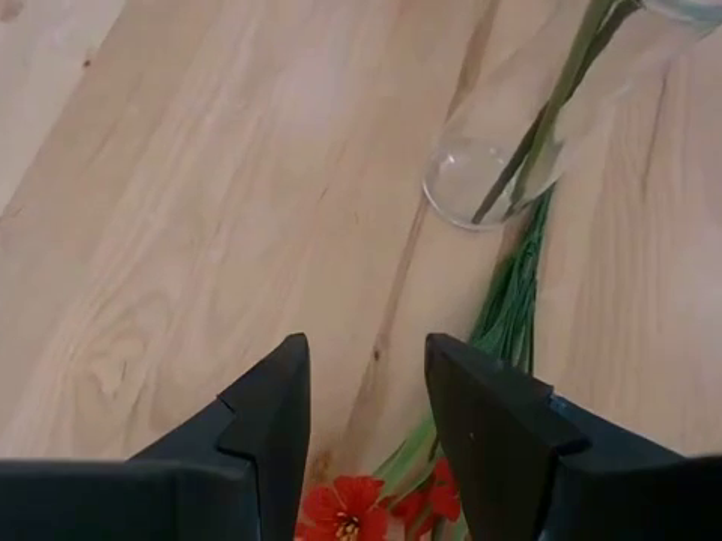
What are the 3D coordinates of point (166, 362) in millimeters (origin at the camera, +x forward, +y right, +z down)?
(218, -90, 43)

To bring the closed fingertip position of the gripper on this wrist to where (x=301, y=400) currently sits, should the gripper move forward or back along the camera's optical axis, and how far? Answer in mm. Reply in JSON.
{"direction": "back", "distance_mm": 22}

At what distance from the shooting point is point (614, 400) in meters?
0.257

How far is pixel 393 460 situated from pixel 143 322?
5.22 inches

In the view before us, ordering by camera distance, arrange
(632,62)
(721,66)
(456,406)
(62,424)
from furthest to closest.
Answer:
1. (721,66)
2. (62,424)
3. (632,62)
4. (456,406)

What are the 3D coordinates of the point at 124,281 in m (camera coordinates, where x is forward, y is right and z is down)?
(0.223, -0.113, 0.005)

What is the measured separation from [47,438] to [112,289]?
0.232 ft

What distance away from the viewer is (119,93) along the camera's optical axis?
0.245m

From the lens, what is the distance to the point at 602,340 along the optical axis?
264 mm

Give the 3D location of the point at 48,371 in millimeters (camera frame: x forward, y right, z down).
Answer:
(207, -141, 46)

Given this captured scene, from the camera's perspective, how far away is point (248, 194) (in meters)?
0.246

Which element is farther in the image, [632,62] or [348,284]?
[348,284]

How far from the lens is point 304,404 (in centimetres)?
9.3

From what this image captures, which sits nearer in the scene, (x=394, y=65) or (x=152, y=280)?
(x=152, y=280)

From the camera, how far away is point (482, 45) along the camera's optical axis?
0.296 m

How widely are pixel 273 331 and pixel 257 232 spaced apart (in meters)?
0.050

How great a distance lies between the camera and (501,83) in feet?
0.948

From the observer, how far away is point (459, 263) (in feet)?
0.847

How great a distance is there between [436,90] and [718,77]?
0.613 feet

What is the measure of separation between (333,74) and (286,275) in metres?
0.119

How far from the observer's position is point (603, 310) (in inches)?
10.57

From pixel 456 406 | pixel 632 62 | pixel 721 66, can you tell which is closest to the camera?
pixel 456 406

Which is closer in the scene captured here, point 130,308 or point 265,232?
point 130,308

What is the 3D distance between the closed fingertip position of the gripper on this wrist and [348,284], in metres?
0.135

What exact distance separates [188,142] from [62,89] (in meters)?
0.071

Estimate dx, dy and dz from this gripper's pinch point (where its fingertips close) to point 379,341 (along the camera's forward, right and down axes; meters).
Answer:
(0.130, 0.008, 0.015)

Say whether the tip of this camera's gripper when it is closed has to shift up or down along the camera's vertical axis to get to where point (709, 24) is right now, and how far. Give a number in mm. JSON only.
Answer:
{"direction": "up", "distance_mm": 84}
